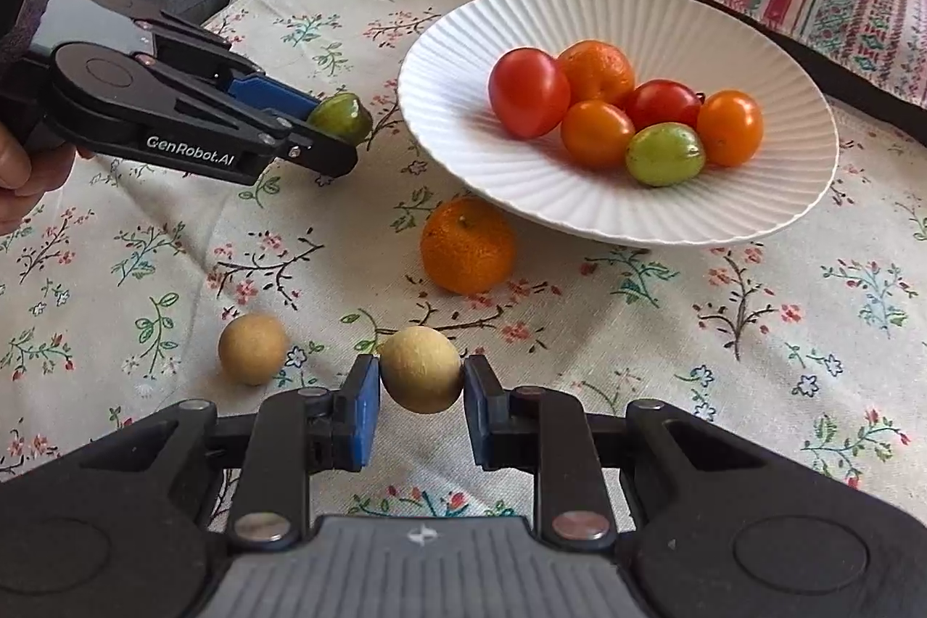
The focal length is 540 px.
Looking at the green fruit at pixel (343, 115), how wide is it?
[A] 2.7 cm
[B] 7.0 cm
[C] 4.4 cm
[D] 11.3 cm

[A]

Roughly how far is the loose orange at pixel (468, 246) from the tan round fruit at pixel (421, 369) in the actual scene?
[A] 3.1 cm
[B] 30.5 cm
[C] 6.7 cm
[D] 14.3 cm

[C]

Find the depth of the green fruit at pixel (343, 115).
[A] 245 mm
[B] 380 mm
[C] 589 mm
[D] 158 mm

[A]

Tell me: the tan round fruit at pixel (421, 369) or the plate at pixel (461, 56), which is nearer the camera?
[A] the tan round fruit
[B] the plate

[A]

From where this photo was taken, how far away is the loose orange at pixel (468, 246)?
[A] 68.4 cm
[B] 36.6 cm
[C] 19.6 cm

[C]

